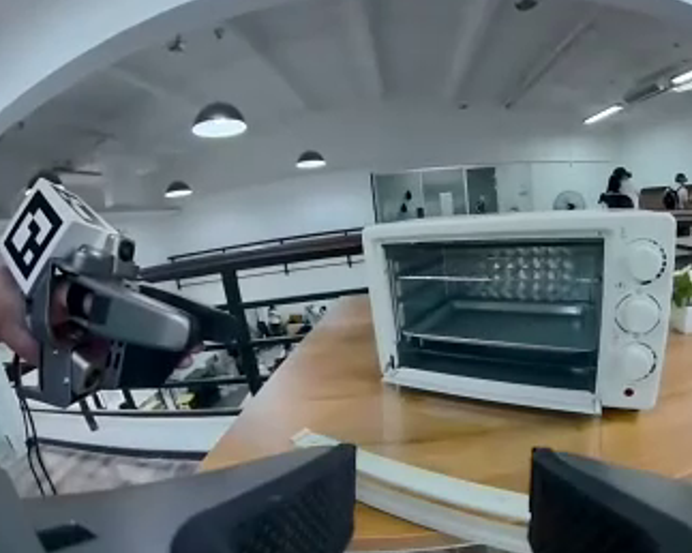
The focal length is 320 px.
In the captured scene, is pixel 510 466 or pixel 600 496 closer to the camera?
pixel 600 496

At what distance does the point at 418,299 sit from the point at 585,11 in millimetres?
4244

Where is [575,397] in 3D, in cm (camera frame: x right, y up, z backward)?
(29.7, -16.5, -33.9)

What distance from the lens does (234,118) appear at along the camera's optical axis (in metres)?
3.007

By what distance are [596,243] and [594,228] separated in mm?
28

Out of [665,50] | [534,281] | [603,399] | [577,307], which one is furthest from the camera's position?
[665,50]

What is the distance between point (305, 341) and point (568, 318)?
633mm

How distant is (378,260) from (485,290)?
11.19 inches

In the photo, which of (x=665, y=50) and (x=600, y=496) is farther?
(x=665, y=50)

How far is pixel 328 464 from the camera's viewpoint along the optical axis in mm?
83

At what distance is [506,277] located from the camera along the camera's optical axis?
0.601 m

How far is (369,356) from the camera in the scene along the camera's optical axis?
0.689m

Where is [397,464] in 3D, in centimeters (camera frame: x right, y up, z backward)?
(4.3, -18.8, -29.4)

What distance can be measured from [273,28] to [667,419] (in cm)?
447.9

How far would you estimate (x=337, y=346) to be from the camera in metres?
0.790

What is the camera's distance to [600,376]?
1.019 feet

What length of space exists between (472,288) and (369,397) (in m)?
0.325

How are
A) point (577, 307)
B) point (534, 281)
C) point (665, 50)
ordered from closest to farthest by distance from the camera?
1. point (577, 307)
2. point (534, 281)
3. point (665, 50)

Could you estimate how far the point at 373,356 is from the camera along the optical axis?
2.245ft

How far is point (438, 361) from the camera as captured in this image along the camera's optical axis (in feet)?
1.741

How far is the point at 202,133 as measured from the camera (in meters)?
3.155

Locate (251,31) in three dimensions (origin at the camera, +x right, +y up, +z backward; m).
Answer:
(-1.221, 2.735, -3.314)
